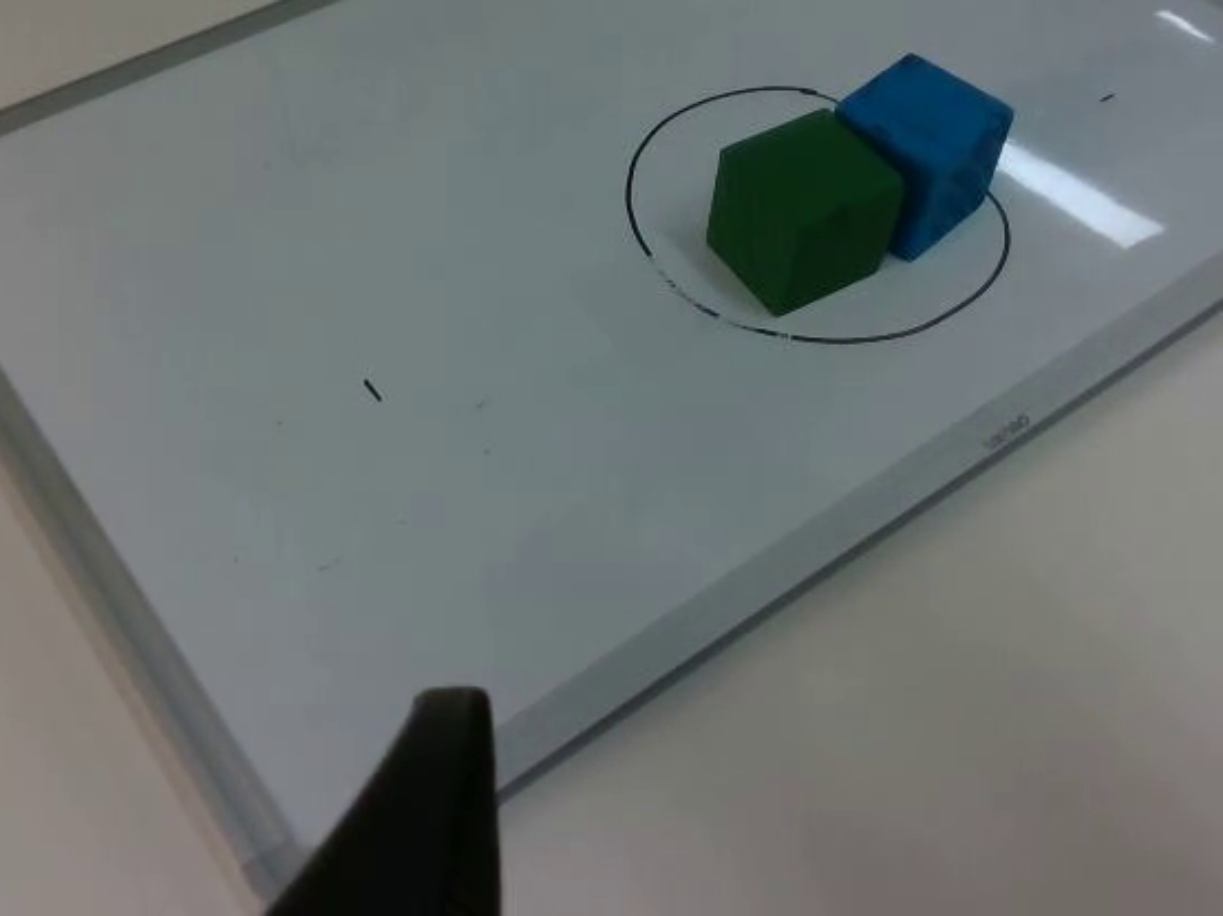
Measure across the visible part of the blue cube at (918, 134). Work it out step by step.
Actual size ≈ 6.6 cm
Opposite edges: (877, 75), (972, 210)
Apparent size = √((972 − 877)² + (210 − 75)²) = 165 px
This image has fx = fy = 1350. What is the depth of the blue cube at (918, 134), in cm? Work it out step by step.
Depth = focal length × actual size / apparent size = 1350 × 6.6 / 165 = 54.0 cm
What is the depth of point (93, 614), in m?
0.441
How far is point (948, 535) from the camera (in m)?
0.458
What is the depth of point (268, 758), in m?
0.407
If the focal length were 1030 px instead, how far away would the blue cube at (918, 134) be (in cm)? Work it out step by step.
Depth = focal length × actual size / apparent size = 1030 × 6.6 / 165 = 41.2 cm
